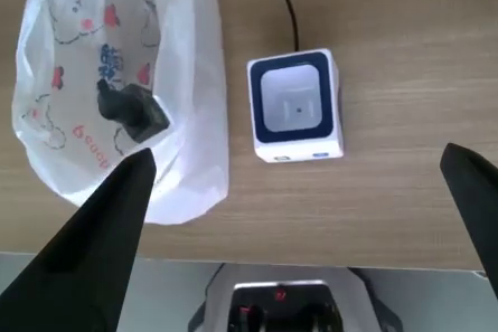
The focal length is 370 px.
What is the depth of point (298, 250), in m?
0.421
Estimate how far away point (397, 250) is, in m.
0.392
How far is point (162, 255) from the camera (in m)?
0.468
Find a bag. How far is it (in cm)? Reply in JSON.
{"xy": [125, 31], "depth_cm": 49.4}
